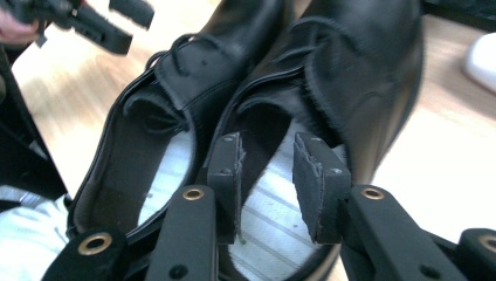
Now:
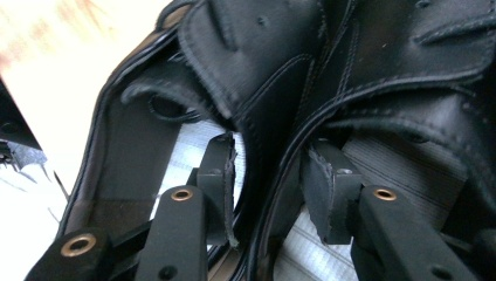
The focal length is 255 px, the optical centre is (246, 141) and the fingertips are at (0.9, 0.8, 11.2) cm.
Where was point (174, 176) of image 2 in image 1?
[161, 180]
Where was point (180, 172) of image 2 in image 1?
[166, 177]
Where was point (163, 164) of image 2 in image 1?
[153, 170]
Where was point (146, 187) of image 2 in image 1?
[139, 186]
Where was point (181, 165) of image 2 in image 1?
[166, 172]
